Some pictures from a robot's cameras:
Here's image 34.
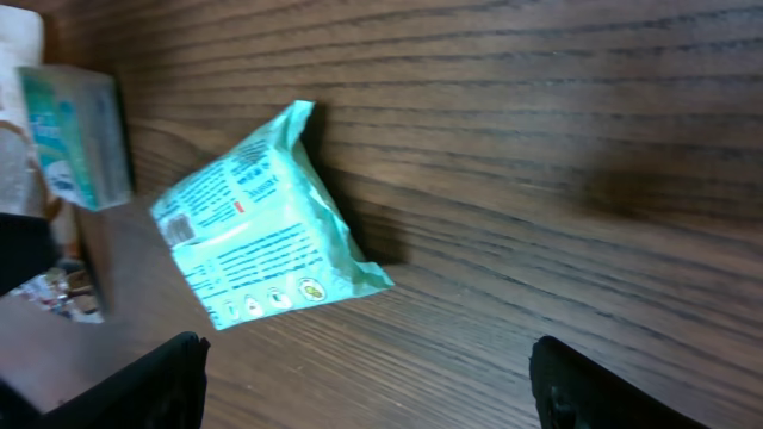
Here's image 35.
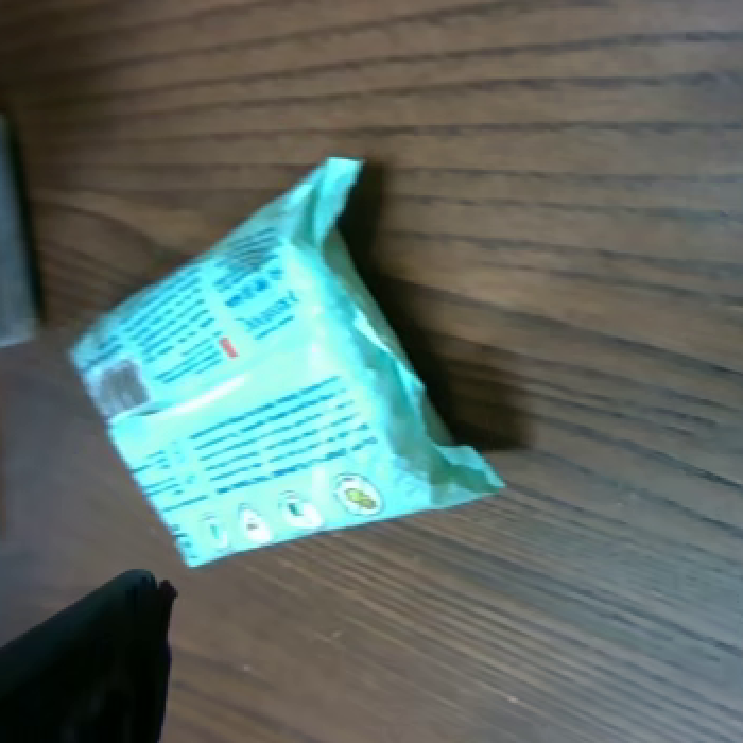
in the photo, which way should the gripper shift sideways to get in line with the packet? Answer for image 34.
Left.
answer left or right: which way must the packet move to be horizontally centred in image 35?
Right.
